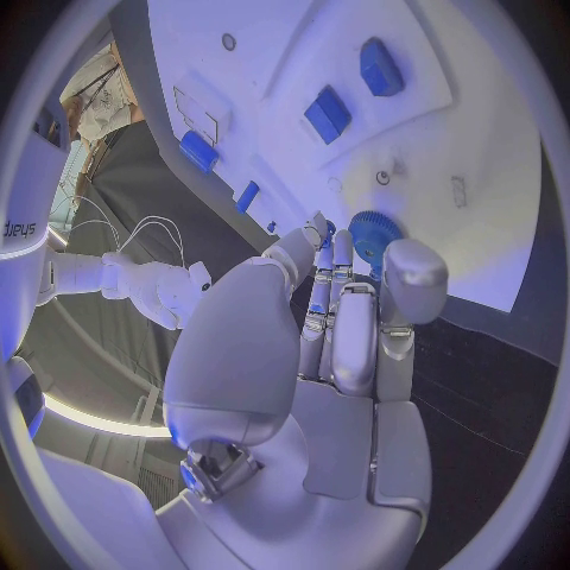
Tell which is farther away: the blue gear or the surface at x=195, y=130. Answer in JSON. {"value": "surface at x=195, y=130"}
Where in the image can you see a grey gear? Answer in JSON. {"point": null}
The surface at x=367, y=221 is how far from the camera? Use inches. Answer in JSON. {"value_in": 4.9}
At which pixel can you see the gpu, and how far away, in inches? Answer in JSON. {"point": null, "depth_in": null}
